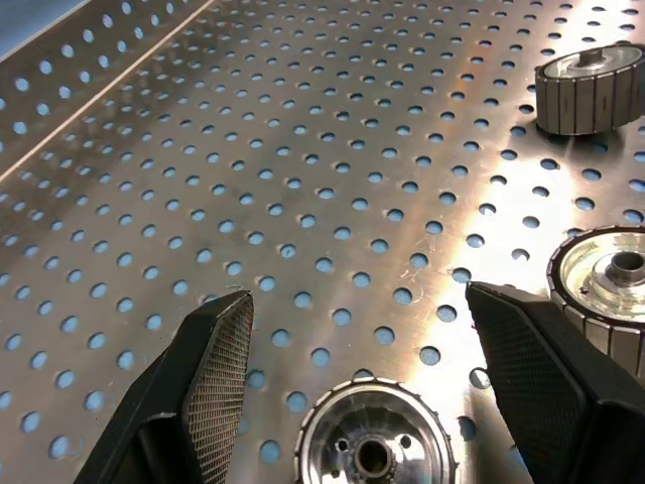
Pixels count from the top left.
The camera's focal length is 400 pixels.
Let me know the depth of the roller at <375, 446>.
a) 4.3 cm
b) 20.7 cm
c) 45.4 cm
d) 9.4 cm
Answer: d)
Work out how far point <25, 375> is from the camera's viewpoint.
a) 9.3 cm
b) 6.1 cm
c) 21.5 cm
d) 14.1 cm
Answer: d)
Range to point <202, 84>?
a) 23.1 cm
b) 12.5 cm
c) 42.5 cm
d) 78.4 cm
Answer: a)
How far away from the viewer does point <122, 141> sit?
a) 21.0 cm
b) 13.6 cm
Answer: a)
Give an estimate of the distance between point <94, 381> and the roller at <375, 446>.
a) 5.6 cm
b) 10.2 cm
c) 3.1 cm
Answer: b)
Please report the distance between the lens and point <403, 208>.
a) 9.8 cm
b) 15.8 cm
Answer: b)
What's the z-distance of point <94, 381> from the camera?
a) 13.7 cm
b) 20.9 cm
Answer: a)
